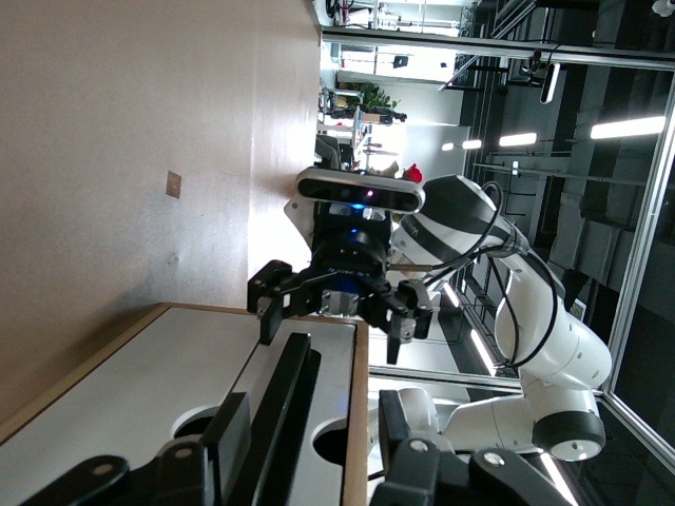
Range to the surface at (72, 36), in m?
0.259
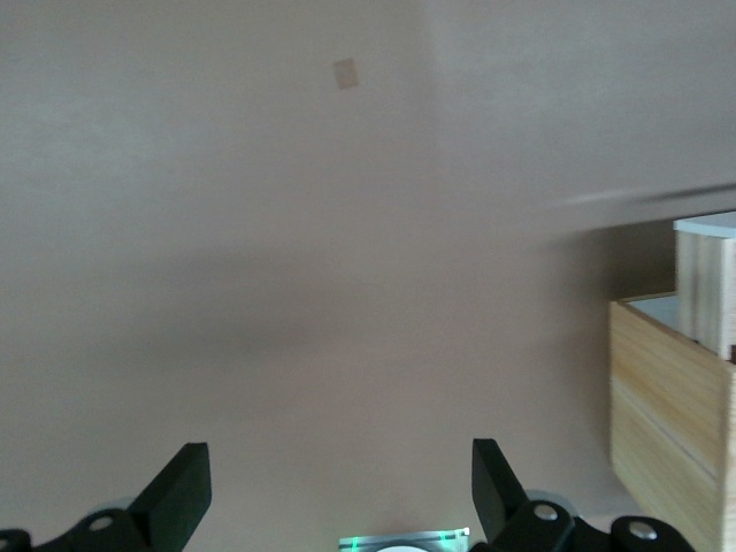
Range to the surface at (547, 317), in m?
0.570
